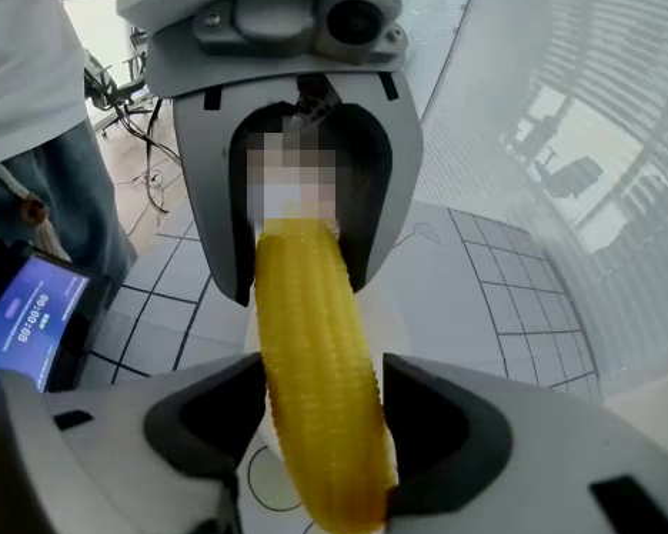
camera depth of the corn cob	0.079 m
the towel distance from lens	not in frame
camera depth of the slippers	not visible
